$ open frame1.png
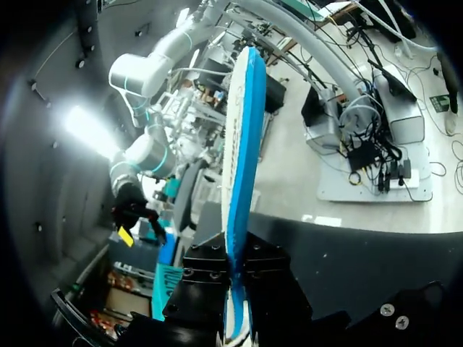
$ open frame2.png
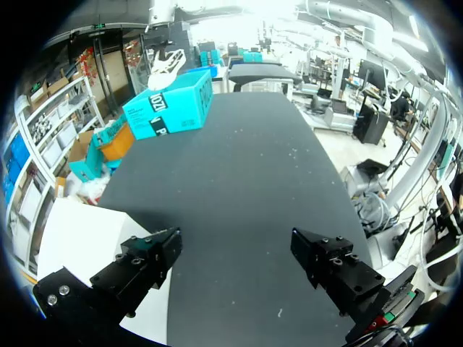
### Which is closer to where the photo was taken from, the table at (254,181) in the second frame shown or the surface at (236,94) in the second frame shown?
the table at (254,181) in the second frame shown

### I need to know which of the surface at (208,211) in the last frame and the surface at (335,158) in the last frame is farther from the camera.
the surface at (335,158) in the last frame

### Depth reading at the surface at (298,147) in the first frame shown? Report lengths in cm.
around 136 centimetres

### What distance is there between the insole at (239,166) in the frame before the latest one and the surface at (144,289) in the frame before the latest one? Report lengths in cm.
around 457 centimetres

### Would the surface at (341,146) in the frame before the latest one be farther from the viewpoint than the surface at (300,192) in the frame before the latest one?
no

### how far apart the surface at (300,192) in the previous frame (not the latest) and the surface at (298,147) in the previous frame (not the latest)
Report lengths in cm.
around 46 centimetres

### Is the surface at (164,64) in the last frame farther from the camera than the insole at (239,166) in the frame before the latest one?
yes

